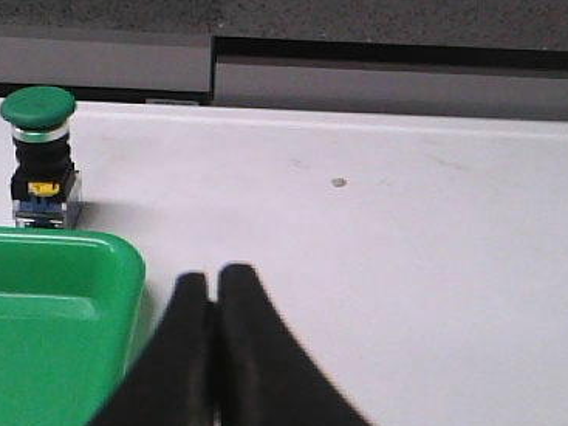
sideways alignment to the green button @ (30, 106) = Left by 0.096 metres
axial distance tip to the green button @ (30, 106) = 0.266 metres
